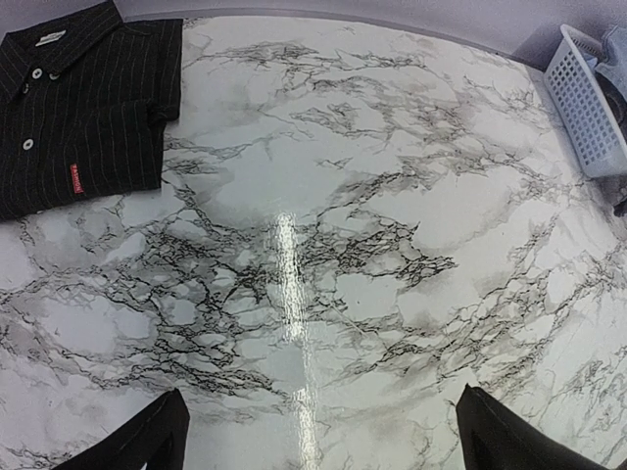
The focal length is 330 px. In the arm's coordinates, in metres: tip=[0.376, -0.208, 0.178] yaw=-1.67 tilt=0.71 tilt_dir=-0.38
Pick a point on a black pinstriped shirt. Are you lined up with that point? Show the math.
Black pinstriped shirt: pixel (90, 80)
Going straight down, the gripper lands at: (276, 357)
Error right in the picture: about -0.197 m
Error up in the picture: about 0.245 m
Picture right, in the arm's axes = (cos(yaw), sin(yaw)) = (cos(-1.67), sin(-1.67)) = (-0.099, -0.995)
Picture up, in the arm's axes = (-sin(yaw), cos(yaw)) = (0.995, -0.099)
Move = error right * picture right + error up * picture up = -0.197 * (-0.099, -0.995) + 0.245 * (0.995, -0.099) = (0.263, 0.172) m
New position = tip + move = (0.376, -0.208) + (0.263, 0.172) = (0.639, -0.036) m
Distance to move = sqrt(0.263^2 + 0.172^2) = 0.314 m
Lined up (within 0.02 m)? 0.314 >= 0.02, so no
